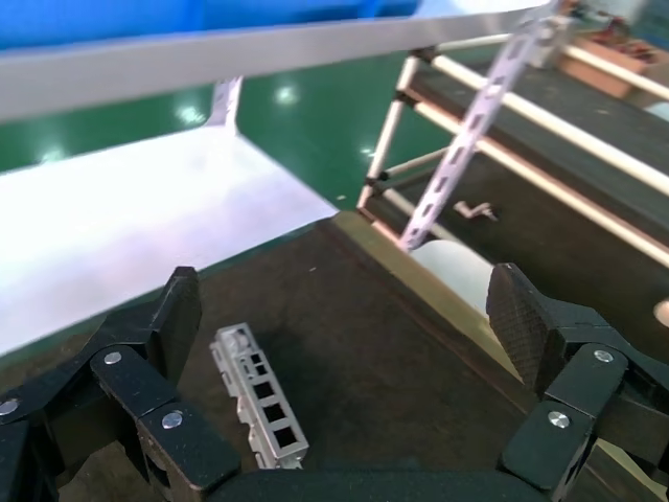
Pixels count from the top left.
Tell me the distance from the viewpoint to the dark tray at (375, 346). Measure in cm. Estimated at 46.2cm.
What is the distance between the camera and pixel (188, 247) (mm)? Estimated at 579mm.
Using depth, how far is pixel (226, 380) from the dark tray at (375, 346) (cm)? That's roughly 15.8cm.
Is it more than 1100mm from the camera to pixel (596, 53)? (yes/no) Yes
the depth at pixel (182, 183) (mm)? About 666mm from the camera.
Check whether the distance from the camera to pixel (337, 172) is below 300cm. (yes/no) Yes
